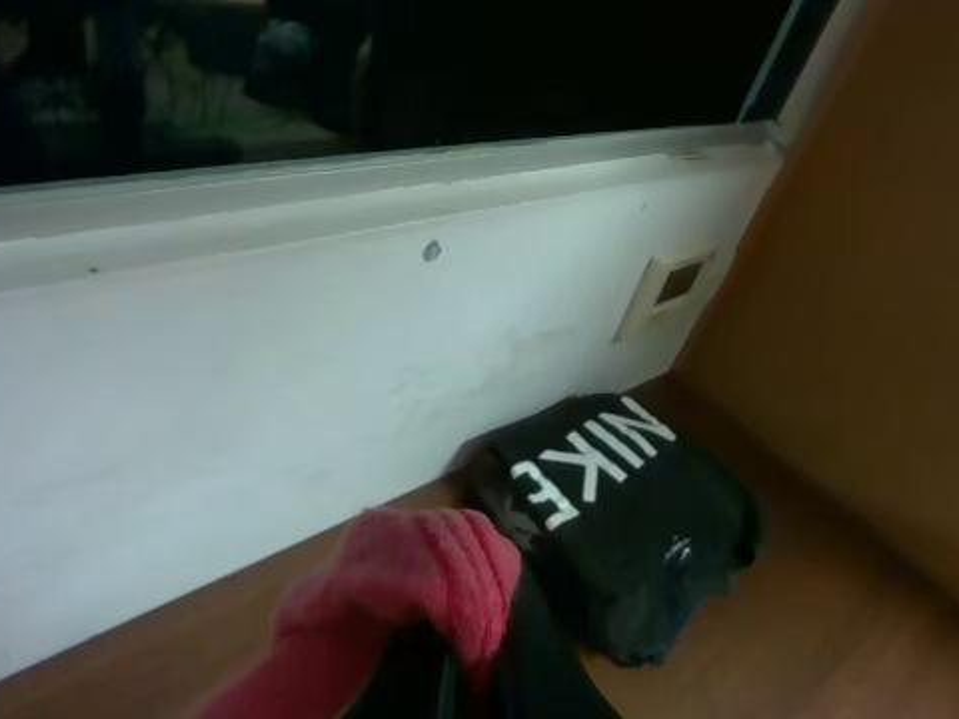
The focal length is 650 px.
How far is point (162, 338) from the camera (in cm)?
40.5
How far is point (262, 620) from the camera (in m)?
0.591
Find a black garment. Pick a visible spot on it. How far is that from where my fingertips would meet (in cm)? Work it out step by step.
Where the fingertips would meet: at (478, 590), depth ≈ 9.5 cm
Black garment: at (628, 512), depth ≈ 69.5 cm
Ahead = object depth − fingertip depth = 69.5 − 9.5 = 60.0 cm
Right of the fingertips ≈ 15.4 cm
Down from the fingertips ≈ 12.9 cm
Straight-line distance = √(ahead² + right² + down²) = √(60.0² + 15.4² + 12.9²) = 63.3 cm
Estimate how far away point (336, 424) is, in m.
0.575
